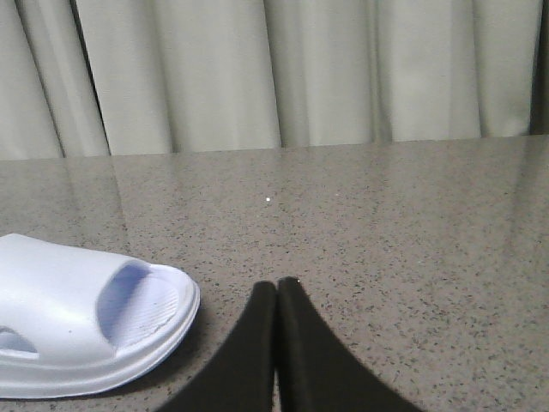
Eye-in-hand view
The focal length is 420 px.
lens-to-slipper at <92, 318> distance: 21.2 centimeters
shift to point the fingers at the slipper at <92, 318>: 9.2 centimeters left / 6.0 centimeters down
